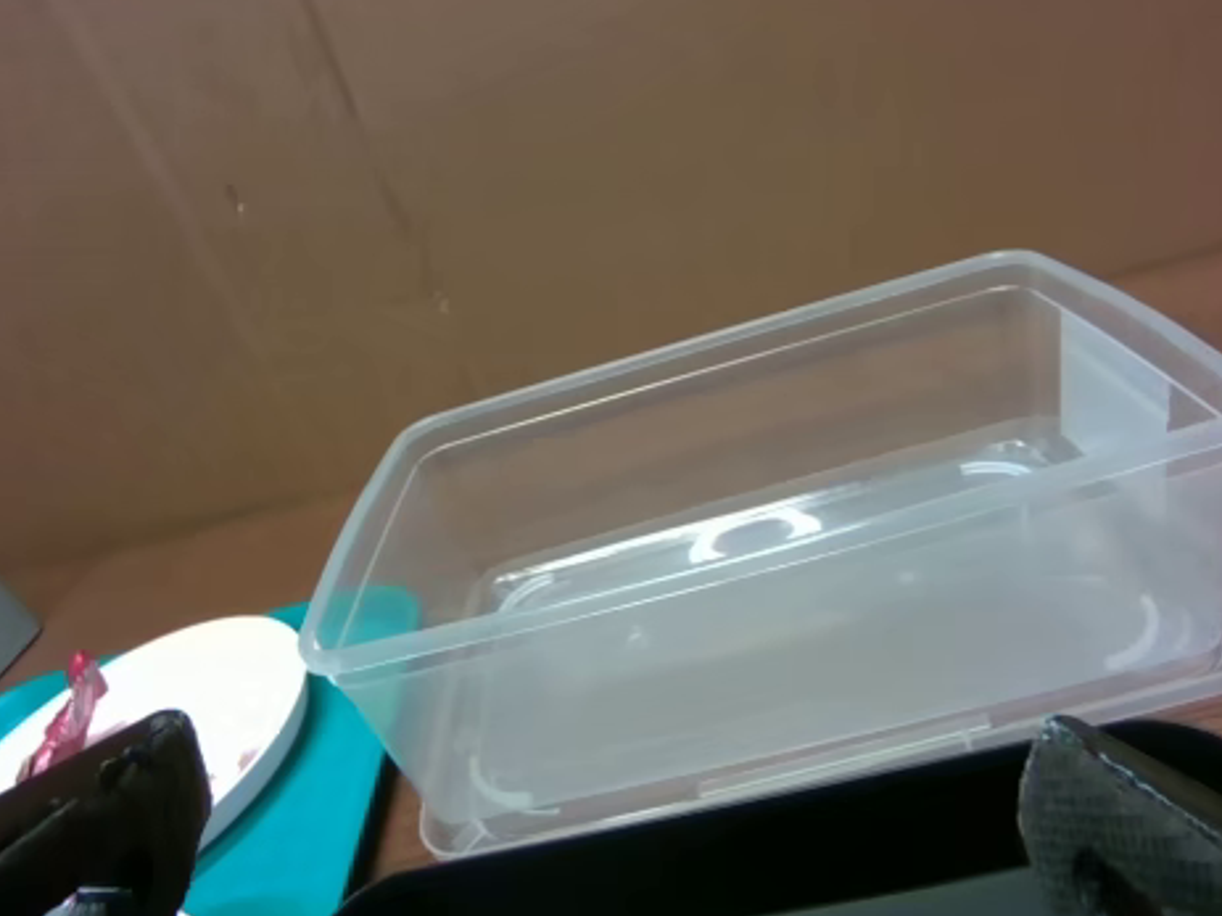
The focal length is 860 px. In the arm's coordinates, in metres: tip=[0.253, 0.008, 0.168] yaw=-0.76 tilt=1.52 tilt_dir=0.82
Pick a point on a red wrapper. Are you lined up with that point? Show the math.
Red wrapper: pixel (69, 727)
Spot straight below the gripper: below the picture
Gap right in the picture ≈ -0.335 m
Gap up in the picture ≈ 0.245 m
Picture right, in the arm's axes = (cos(yaw), sin(yaw)) = (cos(-0.76), sin(-0.76)) = (0.725, -0.689)
Picture up, in the arm's axes = (-sin(yaw), cos(yaw)) = (0.689, 0.725)
Move = gap right · picture right + gap up · picture up = -0.335 · (0.725, -0.689) + 0.245 · (0.689, 0.725) = (-0.074, 0.408) m
Goal = tip + move = (0.253, 0.008) + (-0.074, 0.408) = (0.179, 0.416) m
Distance to move = √((-0.074)² + 0.408²) = 0.415 m
Lined up (within 0.02 m)? 0.415 ≥ 0.02, so no
